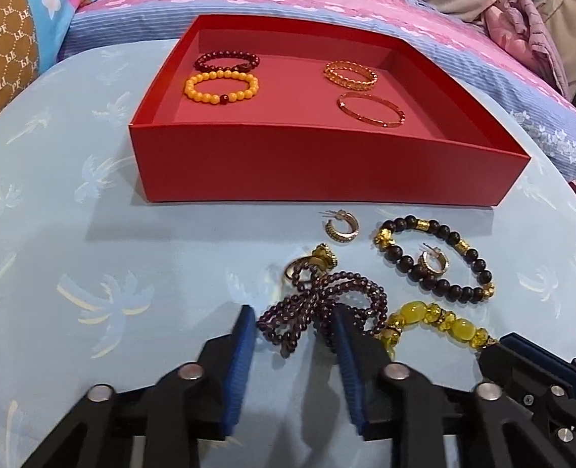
Question: Is the red box at 323,172 nearer the camera than the surface at 426,13, or is it the reverse? Reply in plain English.
Answer: Of the red box at 323,172 and the surface at 426,13, the one in front from the camera's view is the red box at 323,172.

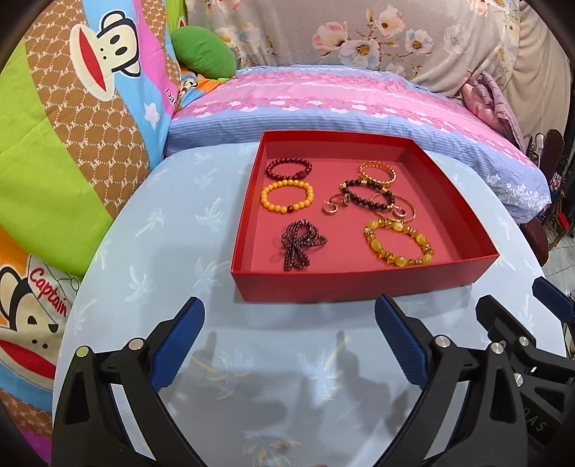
Question: Is the surface at 242,59 nearer the camera than the table at 151,230, or is it the reverse? Reply in plain English.
Answer: Of the surface at 242,59 and the table at 151,230, the one in front from the camera's view is the table at 151,230.

